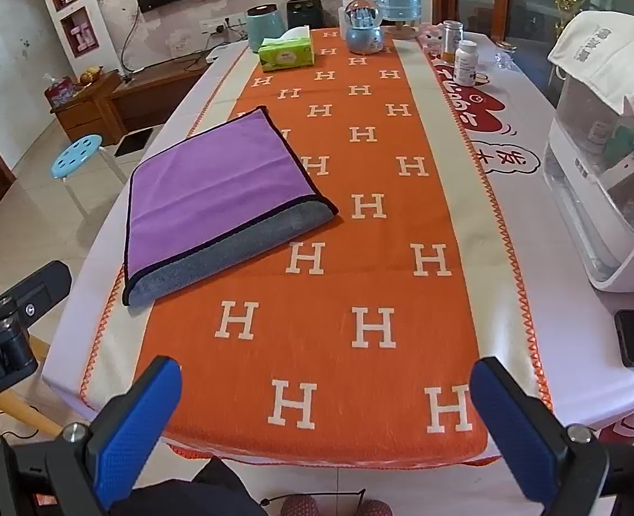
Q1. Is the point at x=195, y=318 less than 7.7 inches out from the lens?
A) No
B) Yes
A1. A)

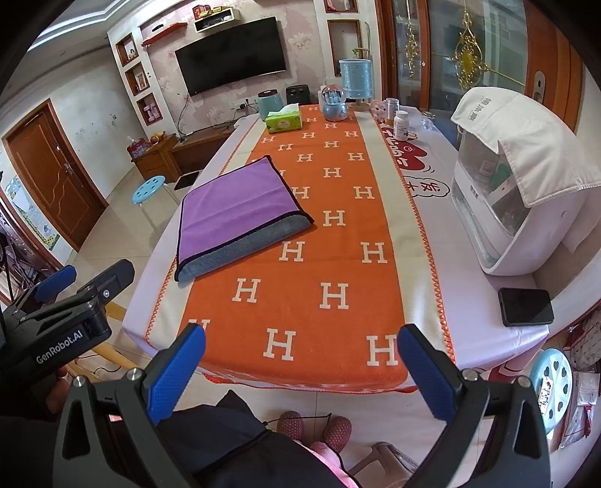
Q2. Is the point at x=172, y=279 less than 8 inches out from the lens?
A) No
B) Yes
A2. A)

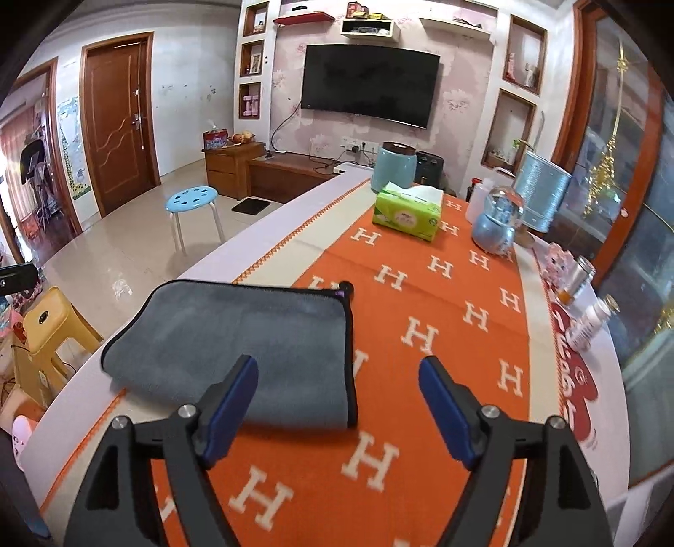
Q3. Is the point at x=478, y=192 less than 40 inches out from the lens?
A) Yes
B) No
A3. A)

